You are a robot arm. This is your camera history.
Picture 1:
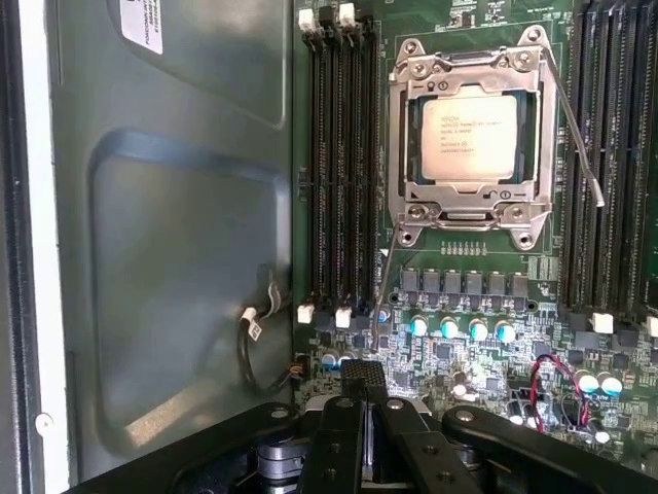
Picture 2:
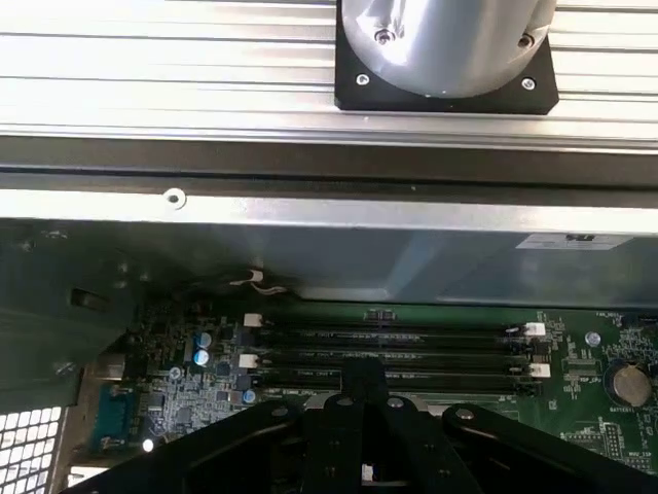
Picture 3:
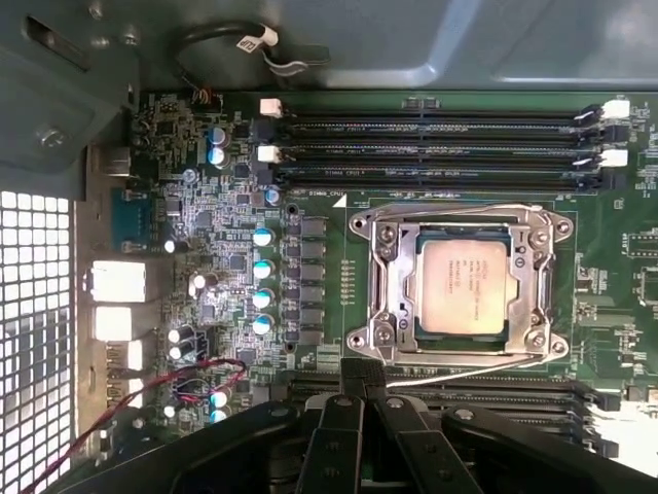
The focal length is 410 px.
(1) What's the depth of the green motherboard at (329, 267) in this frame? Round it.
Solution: 0.19 m
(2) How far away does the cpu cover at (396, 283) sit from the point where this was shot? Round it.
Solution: 0.19 m
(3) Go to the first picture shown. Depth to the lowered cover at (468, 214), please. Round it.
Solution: 0.19 m
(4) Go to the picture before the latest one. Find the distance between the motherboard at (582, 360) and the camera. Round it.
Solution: 0.22 m
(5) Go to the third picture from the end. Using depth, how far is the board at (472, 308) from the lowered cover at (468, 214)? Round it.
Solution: 0.05 m
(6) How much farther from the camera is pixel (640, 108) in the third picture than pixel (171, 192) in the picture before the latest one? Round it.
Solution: 0.10 m
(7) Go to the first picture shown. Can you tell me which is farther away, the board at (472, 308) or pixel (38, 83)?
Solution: the board at (472, 308)
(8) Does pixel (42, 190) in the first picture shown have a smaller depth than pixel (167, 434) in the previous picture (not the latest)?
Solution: yep
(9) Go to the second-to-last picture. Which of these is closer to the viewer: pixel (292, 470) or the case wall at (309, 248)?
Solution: pixel (292, 470)
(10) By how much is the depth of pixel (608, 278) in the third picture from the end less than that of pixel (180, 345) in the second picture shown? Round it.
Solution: 0.04 m
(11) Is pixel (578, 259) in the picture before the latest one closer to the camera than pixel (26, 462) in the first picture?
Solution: nope
